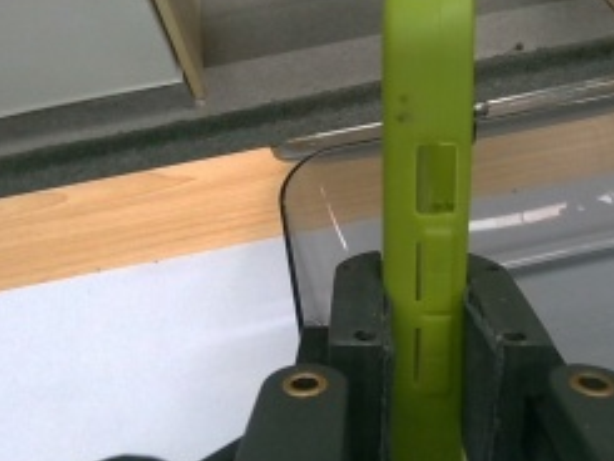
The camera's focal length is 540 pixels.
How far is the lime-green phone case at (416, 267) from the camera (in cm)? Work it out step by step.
True span ≈ 1.4 cm
Endpoints: (383, 267), (468, 268)
Apparent span = sqrt((468 - 383)^2 + (268 - 267)^2) = 85 px
Distance = focal length * true span / apparent span = 540 * 1.4 / 85 = 8.9 cm
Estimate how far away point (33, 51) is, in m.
1.20
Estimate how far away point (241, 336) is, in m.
0.26
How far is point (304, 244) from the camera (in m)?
0.20
